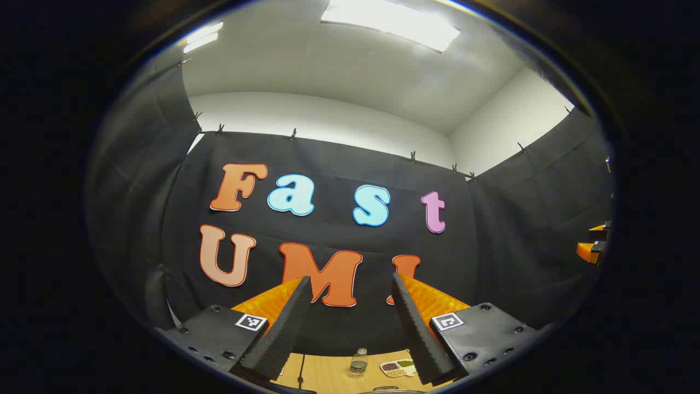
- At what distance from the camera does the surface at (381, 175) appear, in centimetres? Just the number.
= 81.4
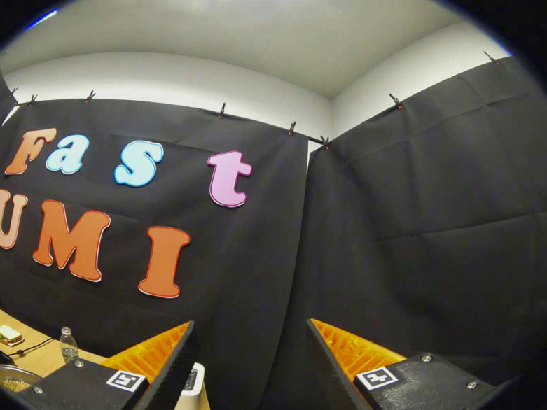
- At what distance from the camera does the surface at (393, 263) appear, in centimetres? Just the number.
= 62.3
